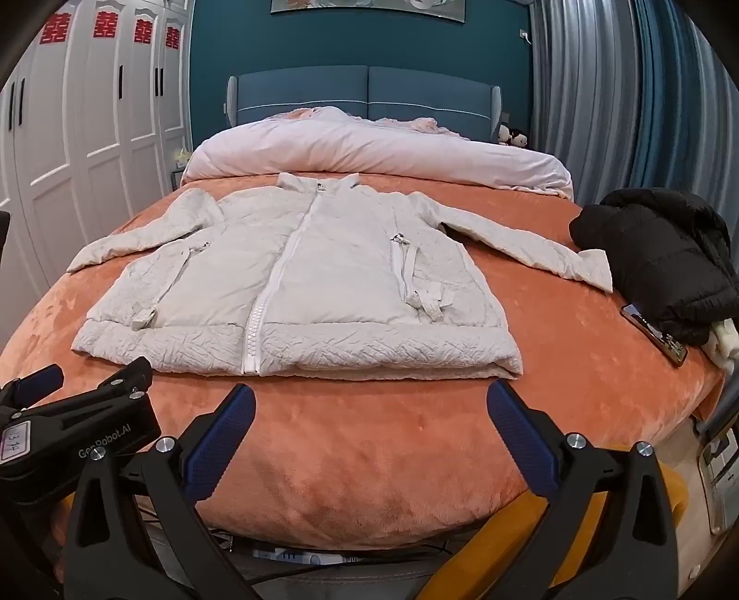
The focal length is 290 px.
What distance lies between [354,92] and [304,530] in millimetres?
2047

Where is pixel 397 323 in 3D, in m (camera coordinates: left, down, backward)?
(-0.025, 0.019, -0.237)

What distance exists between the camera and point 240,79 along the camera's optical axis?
1.371m

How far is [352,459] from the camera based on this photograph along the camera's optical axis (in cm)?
19.0

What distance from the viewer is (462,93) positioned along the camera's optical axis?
151.6 centimetres

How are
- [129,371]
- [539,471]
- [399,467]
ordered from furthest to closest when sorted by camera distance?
1. [399,467]
2. [129,371]
3. [539,471]

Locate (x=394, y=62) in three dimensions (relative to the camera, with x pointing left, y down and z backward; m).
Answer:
(-0.181, -1.617, -1.422)

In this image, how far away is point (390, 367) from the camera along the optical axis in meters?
0.233

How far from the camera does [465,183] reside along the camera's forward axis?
3.129 feet

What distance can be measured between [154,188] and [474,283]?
198.9 centimetres

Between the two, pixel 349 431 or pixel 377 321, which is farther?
pixel 377 321

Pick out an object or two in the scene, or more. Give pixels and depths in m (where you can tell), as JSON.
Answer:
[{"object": "black puffer jacket", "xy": [660, 259]}, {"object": "phone", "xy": [653, 335]}, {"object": "rolled pink duvet", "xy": [370, 148], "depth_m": 0.922}]

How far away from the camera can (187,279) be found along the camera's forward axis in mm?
292

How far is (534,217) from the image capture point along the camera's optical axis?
702 millimetres

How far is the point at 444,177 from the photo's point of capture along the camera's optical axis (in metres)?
0.944

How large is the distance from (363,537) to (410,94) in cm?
207.9

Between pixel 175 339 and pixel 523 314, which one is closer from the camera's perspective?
pixel 175 339

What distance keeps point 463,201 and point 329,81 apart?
1.449 meters
